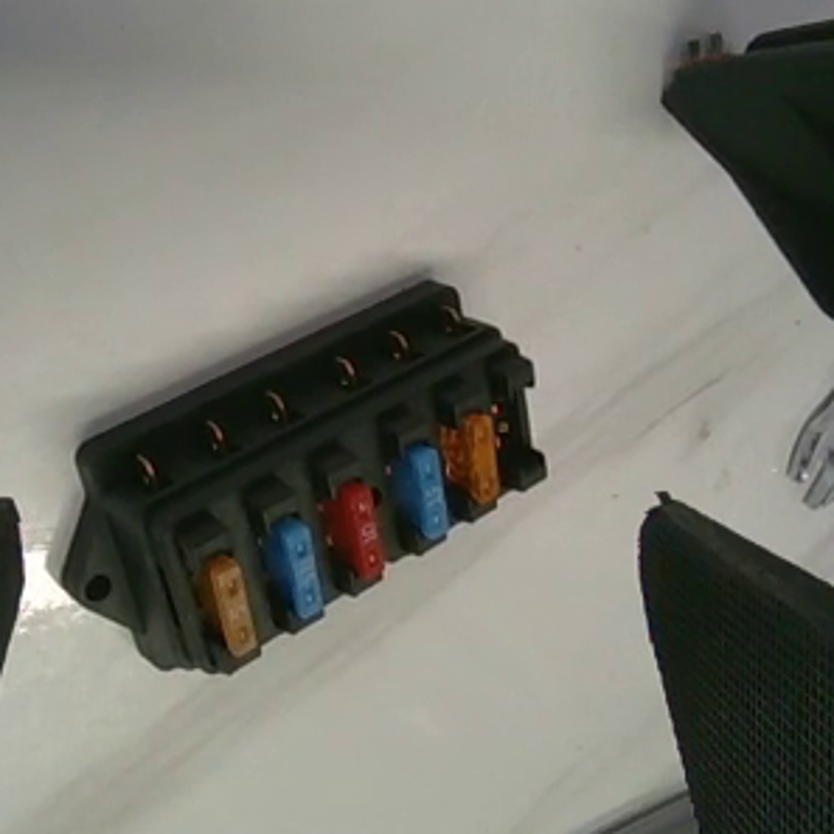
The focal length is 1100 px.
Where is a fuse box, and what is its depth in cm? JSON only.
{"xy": [256, 501], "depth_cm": 20.2}
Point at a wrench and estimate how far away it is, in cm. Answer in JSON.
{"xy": [824, 453], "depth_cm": 37.9}
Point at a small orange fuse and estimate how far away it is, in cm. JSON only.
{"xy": [470, 447], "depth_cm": 22.5}
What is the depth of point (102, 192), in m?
0.20
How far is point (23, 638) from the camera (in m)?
0.22
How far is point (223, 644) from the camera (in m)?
0.20
